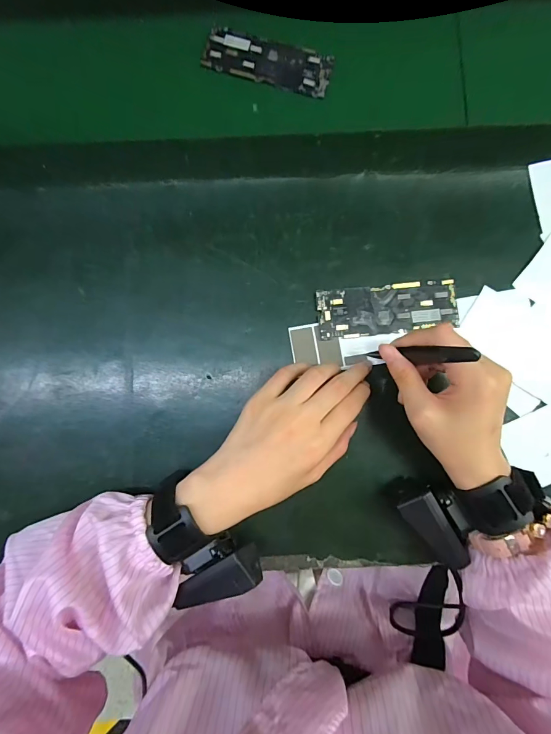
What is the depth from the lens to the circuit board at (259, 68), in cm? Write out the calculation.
Opposite edges: (205, 45), (330, 79)
Physical size across the view ≈ 12.4 cm
Apparent size = √((330 - 205)² + (79 - 45)²) = 130 px
Focal length ≈ 360 px
Depth = focal length × physical size / apparent size = 360 × 12.4 / 130 = 34.3 cm
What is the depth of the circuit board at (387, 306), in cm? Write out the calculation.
Opposite edges: (316, 316), (456, 302)
Physical size across the view ≈ 12.7 cm
Apparent size = √((456 - 316)² + (316 - 302)²) = 141 px
Depth = focal length × physical size / apparent size = 360 × 12.7 / 141 = 32.4 cm
